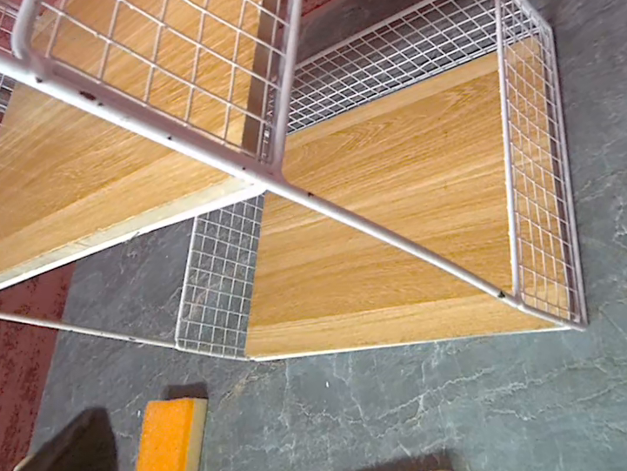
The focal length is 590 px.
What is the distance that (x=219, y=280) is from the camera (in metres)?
0.624

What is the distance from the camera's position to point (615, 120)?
0.352 metres

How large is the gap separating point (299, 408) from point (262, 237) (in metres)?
0.145

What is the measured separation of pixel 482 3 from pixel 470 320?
9.06 inches

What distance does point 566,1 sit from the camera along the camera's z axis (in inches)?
15.49

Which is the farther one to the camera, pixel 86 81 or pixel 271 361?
pixel 271 361

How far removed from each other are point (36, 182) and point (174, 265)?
0.380 m

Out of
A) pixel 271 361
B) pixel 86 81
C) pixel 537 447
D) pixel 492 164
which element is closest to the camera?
pixel 86 81

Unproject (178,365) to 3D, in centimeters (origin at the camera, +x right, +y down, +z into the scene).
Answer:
(-13.1, 11.4, 64.0)

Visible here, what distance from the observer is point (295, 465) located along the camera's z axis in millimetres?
489

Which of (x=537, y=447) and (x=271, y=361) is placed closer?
(x=537, y=447)

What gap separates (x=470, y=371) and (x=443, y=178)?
12.4cm

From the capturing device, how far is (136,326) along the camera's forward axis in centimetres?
71.7

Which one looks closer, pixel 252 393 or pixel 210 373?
pixel 252 393

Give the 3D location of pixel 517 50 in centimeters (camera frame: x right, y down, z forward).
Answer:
(14.8, -12.4, 39.7)

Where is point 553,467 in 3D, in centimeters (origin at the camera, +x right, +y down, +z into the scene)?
(13.5, 11.8, 34.5)

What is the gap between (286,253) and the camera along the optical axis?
0.535 m

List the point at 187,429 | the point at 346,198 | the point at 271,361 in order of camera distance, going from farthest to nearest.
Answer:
1. the point at 187,429
2. the point at 271,361
3. the point at 346,198

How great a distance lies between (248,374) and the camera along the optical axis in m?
0.556

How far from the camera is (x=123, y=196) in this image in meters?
0.236

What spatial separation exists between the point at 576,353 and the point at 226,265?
36.8 centimetres

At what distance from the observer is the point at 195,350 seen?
0.508m

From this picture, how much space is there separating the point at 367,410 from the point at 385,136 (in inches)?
7.63
